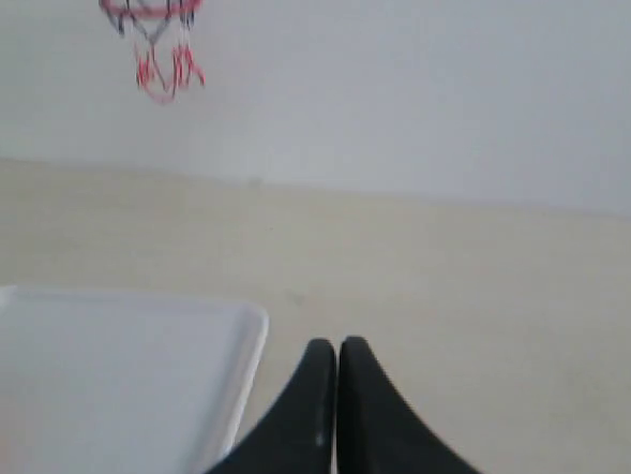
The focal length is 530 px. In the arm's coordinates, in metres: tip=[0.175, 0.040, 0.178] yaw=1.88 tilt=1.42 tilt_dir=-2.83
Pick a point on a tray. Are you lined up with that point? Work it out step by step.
Tray: at (249, 334)
Going straight down, the gripper lands: below the image
Error right in the image ≈ -0.075 m
Error up in the image ≈ 0.261 m
Image right, in the arm's axes = (cos(yaw), sin(yaw)) = (cos(1.88), sin(1.88)) = (-0.304, 0.953)
Image up, in the arm's axes = (-sin(yaw), cos(yaw)) = (-0.953, -0.304)
Move = error right × image right + error up × image up = -0.075 × (-0.304, 0.953) + 0.261 × (-0.953, -0.304) = (-0.226, -0.151) m
New position = tip + move = (0.175, 0.040) + (-0.226, -0.151) = (-0.051, -0.111) m
Distance to move = √((-0.226)² + (-0.151)²) = 0.272 m
Lined up (within 0.02 m)? 0.272 ≥ 0.02, so no
